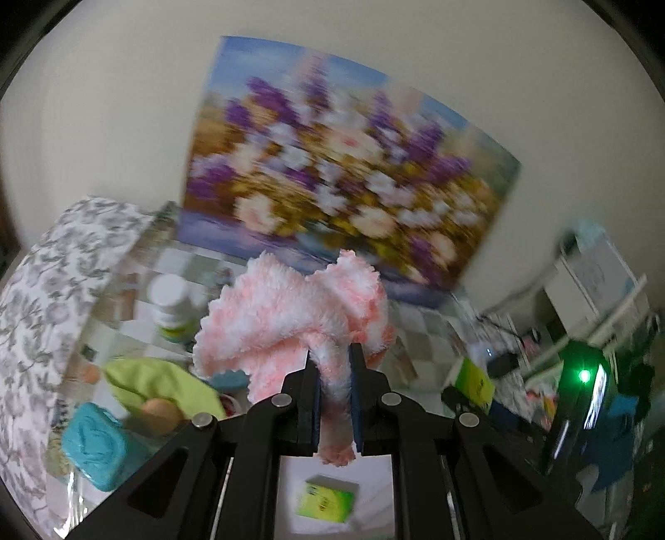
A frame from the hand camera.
Query: Say the depth of pixel column 415, row 152. Give it in centimeters. Round it.
Result: 37 centimetres
Query: what depth is pixel column 138, row 215 at
Give it in centimeters. Round it.
Result: 43 centimetres
Query: Which is the more distant of pixel column 324, row 173 and pixel column 338, row 383?
Result: pixel column 324, row 173
